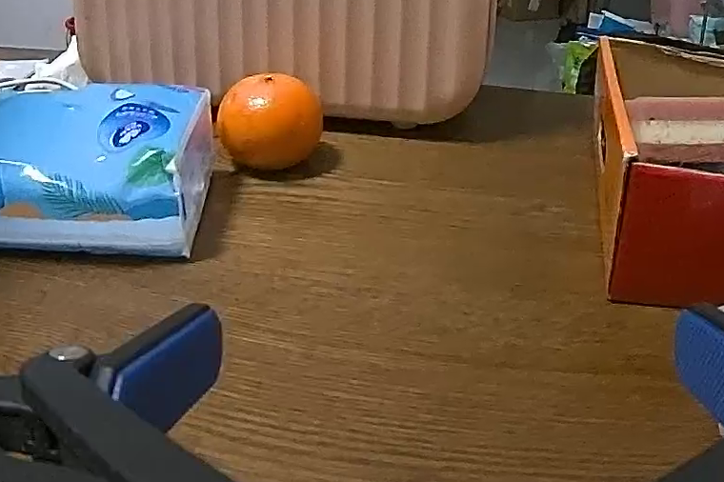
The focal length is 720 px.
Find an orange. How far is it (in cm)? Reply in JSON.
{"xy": [271, 114], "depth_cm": 40.2}
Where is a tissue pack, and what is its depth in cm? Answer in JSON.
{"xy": [108, 170], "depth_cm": 30.3}
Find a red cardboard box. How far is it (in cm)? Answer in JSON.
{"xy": [684, 235], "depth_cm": 29.6}
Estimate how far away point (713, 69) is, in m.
0.494
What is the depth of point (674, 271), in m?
0.304
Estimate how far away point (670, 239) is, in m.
0.298
